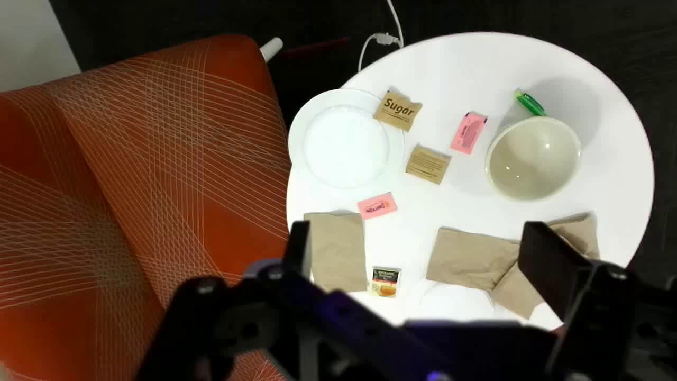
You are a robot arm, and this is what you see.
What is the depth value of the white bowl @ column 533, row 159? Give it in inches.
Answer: I'd estimate 24.1 inches.
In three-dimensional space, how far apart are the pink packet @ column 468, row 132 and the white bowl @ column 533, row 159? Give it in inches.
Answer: ~4.4 inches
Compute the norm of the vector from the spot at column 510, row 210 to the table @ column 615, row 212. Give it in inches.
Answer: About 6.7 inches, straight-line.
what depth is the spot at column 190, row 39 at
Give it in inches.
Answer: Maybe 48.9 inches.
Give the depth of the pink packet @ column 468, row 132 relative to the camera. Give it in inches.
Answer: Roughly 23.8 inches.
